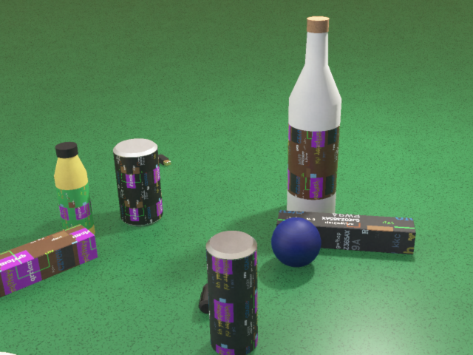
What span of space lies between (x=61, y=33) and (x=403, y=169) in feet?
5.252

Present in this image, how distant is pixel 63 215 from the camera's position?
33.97 inches

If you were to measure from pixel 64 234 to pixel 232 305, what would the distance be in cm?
31.9

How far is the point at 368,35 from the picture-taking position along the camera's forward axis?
2.108 m

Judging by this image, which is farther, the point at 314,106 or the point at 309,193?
the point at 309,193

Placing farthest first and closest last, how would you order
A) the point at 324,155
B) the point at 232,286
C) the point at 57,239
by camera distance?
the point at 324,155, the point at 57,239, the point at 232,286

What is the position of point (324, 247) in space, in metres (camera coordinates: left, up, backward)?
(-0.125, -0.099, -0.846)

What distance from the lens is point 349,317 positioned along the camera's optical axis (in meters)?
0.708

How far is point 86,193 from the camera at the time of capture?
859 mm

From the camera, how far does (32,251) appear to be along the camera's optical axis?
0.785 meters

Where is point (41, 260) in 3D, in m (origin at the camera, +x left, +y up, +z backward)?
(0.255, -0.109, -0.779)

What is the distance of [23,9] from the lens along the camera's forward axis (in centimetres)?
277.1

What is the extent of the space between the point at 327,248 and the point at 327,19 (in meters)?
0.317

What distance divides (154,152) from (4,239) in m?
0.259

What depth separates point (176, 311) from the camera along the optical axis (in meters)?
0.725

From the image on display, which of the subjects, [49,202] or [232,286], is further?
[49,202]

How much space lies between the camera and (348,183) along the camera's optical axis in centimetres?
103.8
